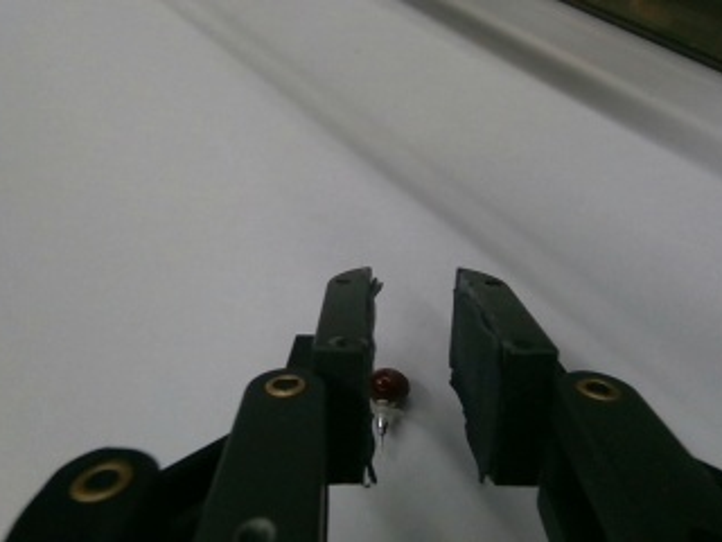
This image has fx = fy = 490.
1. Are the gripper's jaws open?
Yes, there is a gap between the two jaws.
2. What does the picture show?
A black two-fingered gripper is open over a pale surface, with a small item with a dark red rounded top between its fingers.
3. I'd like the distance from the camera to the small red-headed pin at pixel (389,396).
5 inches
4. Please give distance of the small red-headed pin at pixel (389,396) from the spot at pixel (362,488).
1 inch
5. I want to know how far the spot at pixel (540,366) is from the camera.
3 inches
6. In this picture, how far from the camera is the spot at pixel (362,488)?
5 inches
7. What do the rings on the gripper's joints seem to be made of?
Brass-coloured metal.
